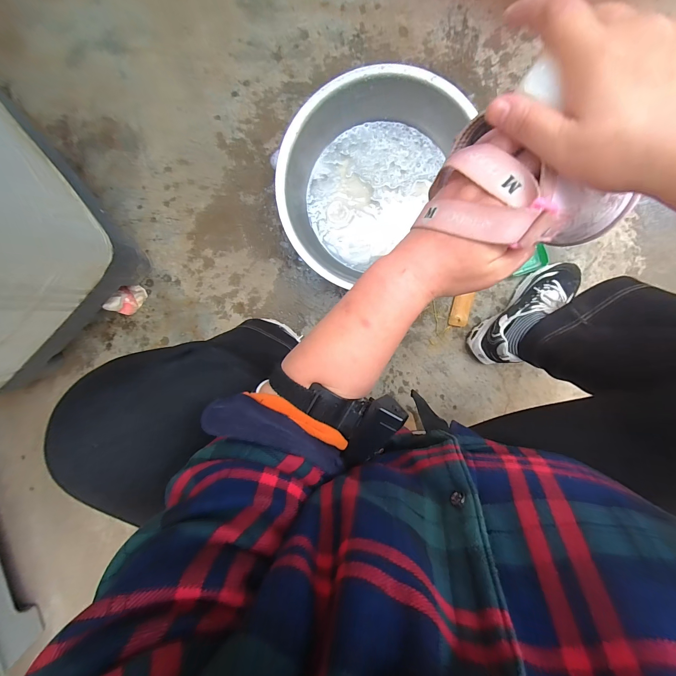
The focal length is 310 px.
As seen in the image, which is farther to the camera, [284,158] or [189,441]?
[284,158]

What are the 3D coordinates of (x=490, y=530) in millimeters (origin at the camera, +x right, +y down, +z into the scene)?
(92, 117, 186)

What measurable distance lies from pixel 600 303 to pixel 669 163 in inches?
15.91

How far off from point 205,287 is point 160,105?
0.383 meters

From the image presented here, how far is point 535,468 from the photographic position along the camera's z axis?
0.219m

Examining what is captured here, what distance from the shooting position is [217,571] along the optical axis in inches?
5.91

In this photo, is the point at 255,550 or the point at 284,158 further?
the point at 284,158

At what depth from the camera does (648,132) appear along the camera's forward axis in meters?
0.153

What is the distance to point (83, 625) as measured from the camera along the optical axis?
0.449 feet

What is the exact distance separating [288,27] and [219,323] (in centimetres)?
61.5

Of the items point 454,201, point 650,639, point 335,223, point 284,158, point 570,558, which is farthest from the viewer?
point 335,223

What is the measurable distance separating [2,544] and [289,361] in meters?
1.109

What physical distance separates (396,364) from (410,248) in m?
0.459

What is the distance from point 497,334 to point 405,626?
54.1cm

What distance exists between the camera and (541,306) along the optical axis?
55.3 centimetres

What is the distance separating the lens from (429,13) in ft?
1.976

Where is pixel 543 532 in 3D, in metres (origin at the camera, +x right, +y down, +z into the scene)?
(0.115, 0.109, 0.172)

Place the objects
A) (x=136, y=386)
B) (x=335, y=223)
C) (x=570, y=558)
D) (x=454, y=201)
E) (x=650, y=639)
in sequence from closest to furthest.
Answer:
(x=650, y=639) → (x=570, y=558) → (x=454, y=201) → (x=136, y=386) → (x=335, y=223)

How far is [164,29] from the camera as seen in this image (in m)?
0.642

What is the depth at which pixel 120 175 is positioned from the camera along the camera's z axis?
67.7 cm

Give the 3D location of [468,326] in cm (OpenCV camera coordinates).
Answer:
(27.8, -2.5, 65.4)

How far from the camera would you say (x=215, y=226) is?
26.16 inches

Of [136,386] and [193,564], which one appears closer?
[193,564]
